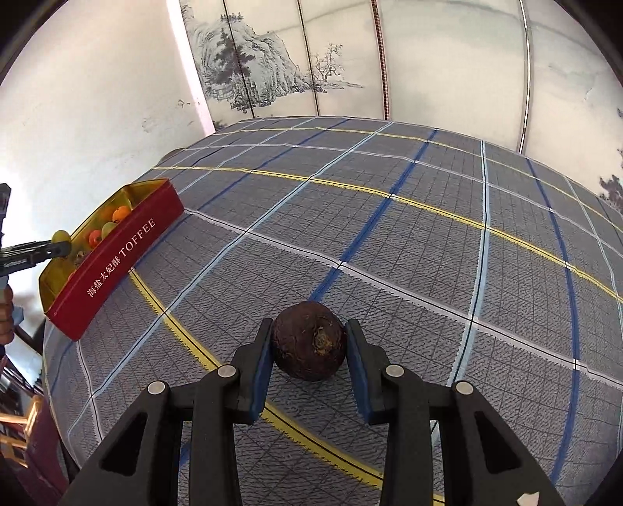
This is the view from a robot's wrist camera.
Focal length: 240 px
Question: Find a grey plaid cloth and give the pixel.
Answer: (389, 241)

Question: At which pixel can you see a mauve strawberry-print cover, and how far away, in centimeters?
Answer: The camera can't see the mauve strawberry-print cover from here.

